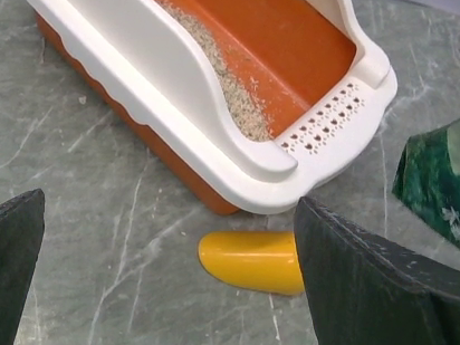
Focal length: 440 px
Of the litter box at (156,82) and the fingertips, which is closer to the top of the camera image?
the litter box at (156,82)
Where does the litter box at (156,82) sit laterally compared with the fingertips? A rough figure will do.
left: 2 centimeters
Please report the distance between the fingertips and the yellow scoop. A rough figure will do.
28 centimeters
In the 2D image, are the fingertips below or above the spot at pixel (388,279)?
above
